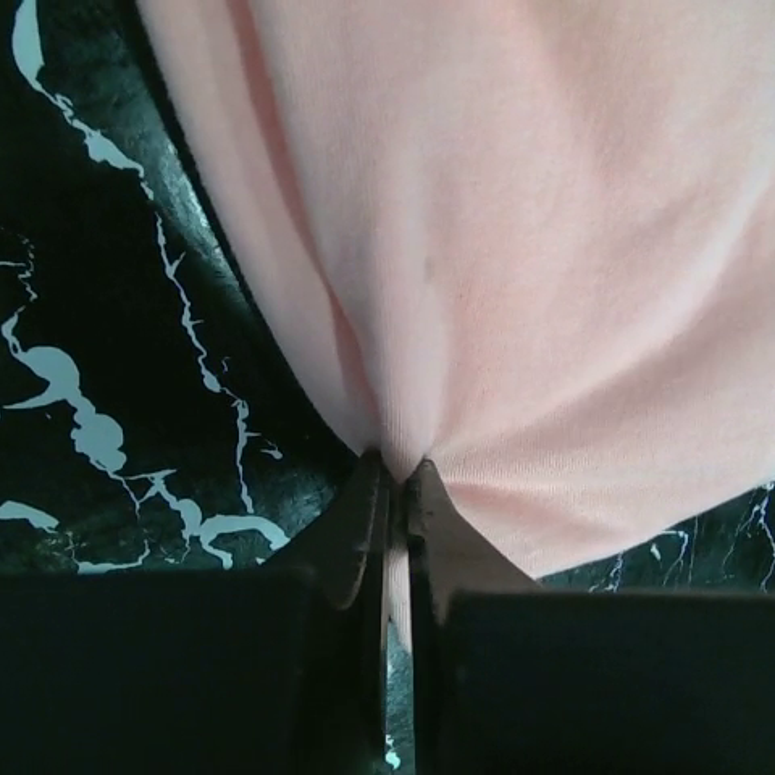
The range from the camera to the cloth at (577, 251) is 14.8 cm.
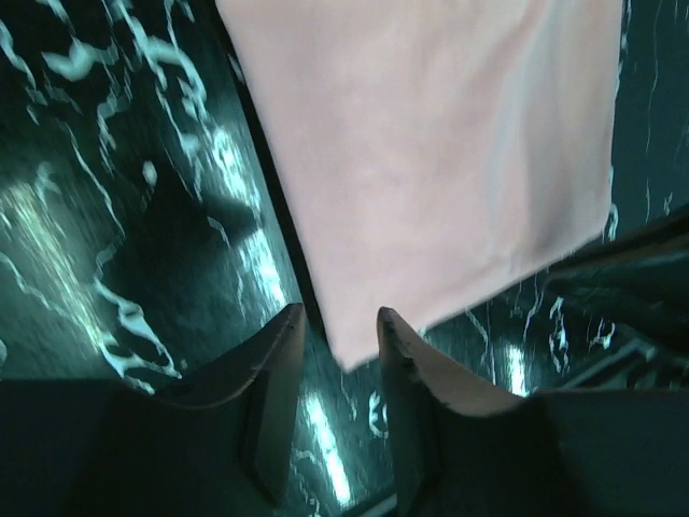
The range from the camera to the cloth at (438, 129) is 23.7 cm.
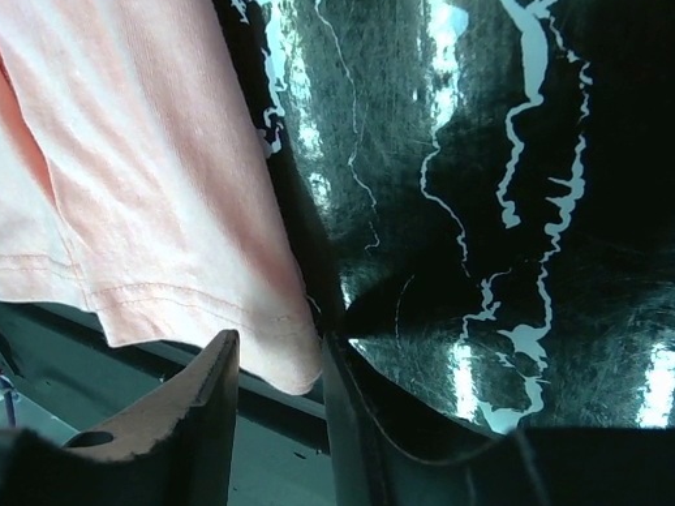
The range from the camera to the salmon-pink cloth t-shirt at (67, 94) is 16.0 cm.
